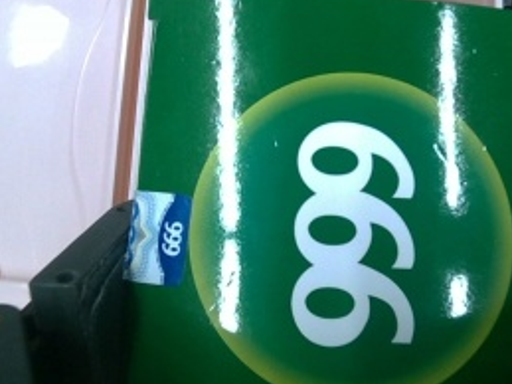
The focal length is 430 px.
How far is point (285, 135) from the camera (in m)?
0.077
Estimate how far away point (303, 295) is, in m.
0.074
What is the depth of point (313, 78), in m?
0.078
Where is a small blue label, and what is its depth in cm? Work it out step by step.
Position in the image: (157, 254)
Edge pixels: (152, 284), (165, 192)
Size in pixels = √((165 - 152)² + (284 - 192)²) = 93 px
True size ≈ 1.6 cm
Depth = focal length × true size / size in pixels = 430 × 1.6 / 93 = 7.4 cm
